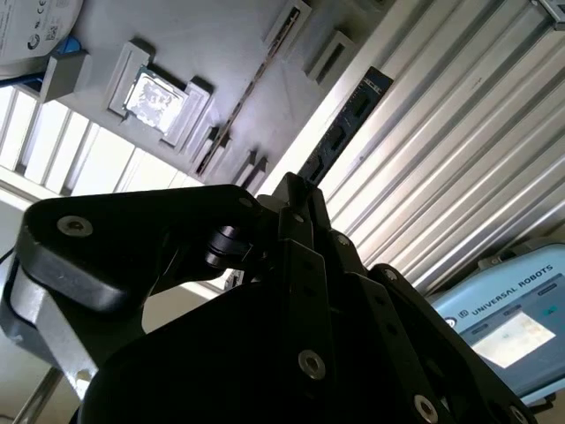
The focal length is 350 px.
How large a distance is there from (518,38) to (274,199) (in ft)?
0.78

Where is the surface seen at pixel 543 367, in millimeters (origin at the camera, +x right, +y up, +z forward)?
(292, -174, 386)

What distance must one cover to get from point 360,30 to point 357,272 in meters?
0.20

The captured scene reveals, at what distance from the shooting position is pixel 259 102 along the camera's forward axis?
0.872ft

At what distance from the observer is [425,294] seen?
369mm

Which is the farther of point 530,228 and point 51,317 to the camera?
point 530,228

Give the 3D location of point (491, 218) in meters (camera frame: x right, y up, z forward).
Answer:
(0.196, -0.007, 0.323)

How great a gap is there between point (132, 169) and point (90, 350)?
261 mm

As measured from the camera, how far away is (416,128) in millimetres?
280

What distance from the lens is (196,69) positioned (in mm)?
252

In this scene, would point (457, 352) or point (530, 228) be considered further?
point (530, 228)

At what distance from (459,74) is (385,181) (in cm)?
9.8

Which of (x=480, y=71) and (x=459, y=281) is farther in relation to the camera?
(x=459, y=281)

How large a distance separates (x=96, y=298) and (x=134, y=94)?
22.1 cm

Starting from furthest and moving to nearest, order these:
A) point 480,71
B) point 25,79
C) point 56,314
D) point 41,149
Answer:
1. point 41,149
2. point 480,71
3. point 25,79
4. point 56,314

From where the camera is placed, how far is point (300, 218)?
0.395ft

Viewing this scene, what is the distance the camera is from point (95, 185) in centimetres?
30.8

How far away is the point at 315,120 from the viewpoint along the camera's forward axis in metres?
0.28

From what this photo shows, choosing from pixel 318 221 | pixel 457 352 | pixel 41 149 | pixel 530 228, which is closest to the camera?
pixel 457 352

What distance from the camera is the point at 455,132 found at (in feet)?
0.92

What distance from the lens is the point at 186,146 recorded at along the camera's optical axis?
0.28 m

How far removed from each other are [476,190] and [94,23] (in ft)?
1.08

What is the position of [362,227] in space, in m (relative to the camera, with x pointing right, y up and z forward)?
(0.076, -0.015, 0.328)
